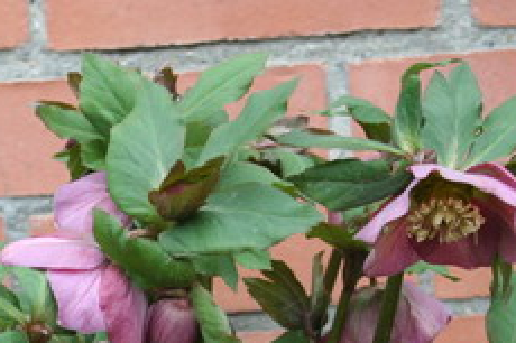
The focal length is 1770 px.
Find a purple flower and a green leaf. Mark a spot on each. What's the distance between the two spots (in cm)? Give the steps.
Purple flower: pixel (86, 270), depth ≈ 67.1 cm
Green leaf: pixel (241, 220), depth ≈ 66.6 cm
Offset in the image plane ≈ 6.1 cm
Depth offset = 67.1 - 66.6 = 0.5 cm
Distance = sqrt(offset in the image plane^2 + depth offset^2) = sqrt(6.1^2 + 0.5^2) = 6.1 cm
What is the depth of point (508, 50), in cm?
106.5
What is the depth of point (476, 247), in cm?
72.7
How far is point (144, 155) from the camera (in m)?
0.68
